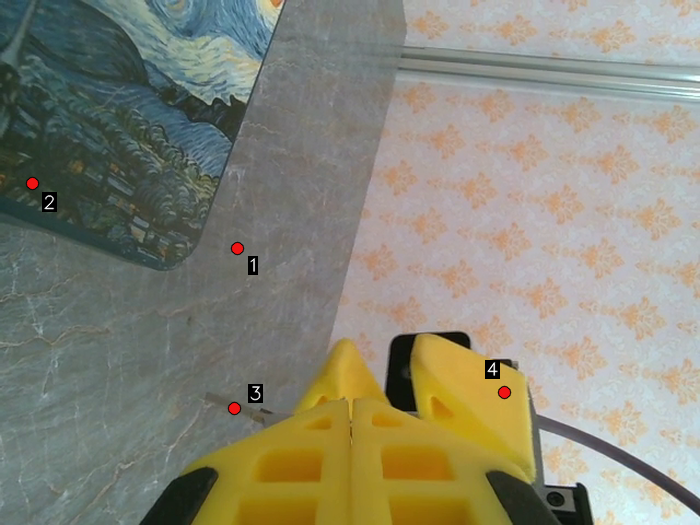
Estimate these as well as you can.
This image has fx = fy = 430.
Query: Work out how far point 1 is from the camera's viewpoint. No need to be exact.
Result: 31 cm
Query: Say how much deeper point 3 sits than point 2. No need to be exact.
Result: 28 cm
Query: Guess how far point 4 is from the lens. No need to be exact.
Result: 11 cm
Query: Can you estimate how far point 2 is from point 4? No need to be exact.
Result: 12 cm
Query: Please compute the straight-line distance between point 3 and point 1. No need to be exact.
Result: 14 cm
